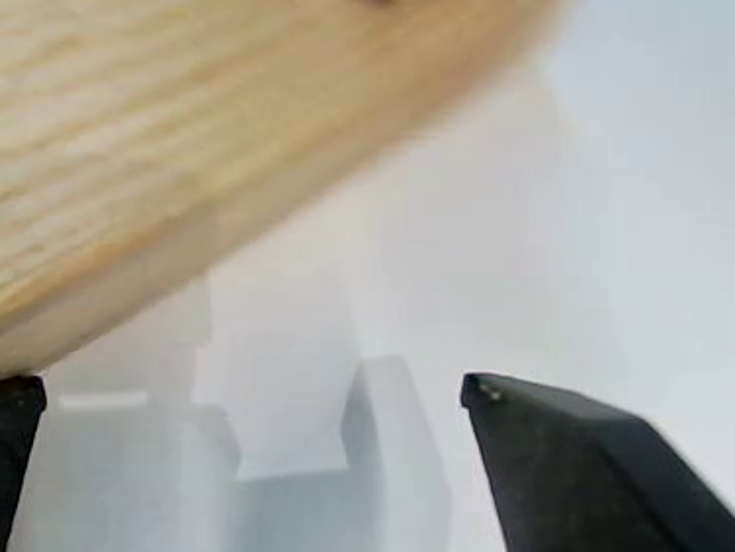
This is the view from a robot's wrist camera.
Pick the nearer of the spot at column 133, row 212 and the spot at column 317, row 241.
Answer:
The spot at column 133, row 212
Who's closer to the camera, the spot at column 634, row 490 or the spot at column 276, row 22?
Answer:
The spot at column 634, row 490
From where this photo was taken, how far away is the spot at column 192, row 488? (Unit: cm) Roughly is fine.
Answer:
10 centimeters
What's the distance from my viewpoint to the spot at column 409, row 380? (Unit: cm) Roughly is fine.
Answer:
13 centimeters
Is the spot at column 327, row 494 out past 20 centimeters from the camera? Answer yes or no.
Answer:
No
